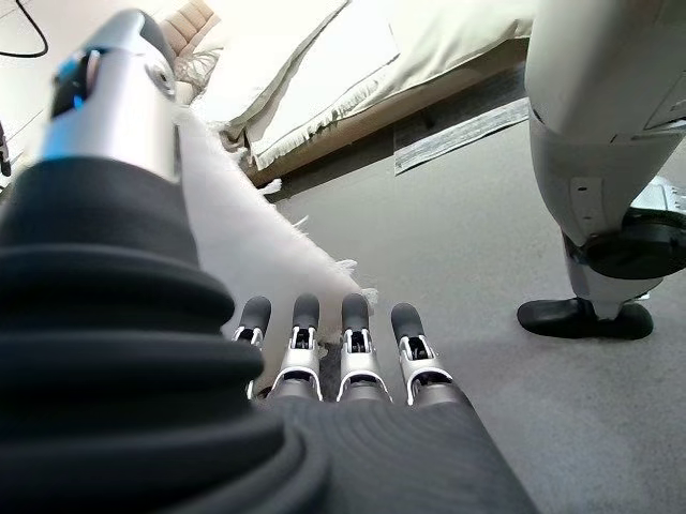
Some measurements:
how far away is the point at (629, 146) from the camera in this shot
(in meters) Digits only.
0.21
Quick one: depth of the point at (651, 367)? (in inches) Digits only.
20
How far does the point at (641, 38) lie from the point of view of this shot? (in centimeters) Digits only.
15
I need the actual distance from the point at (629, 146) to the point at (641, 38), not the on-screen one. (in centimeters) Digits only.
8
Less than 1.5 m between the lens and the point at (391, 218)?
Yes
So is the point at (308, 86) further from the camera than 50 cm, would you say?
Yes
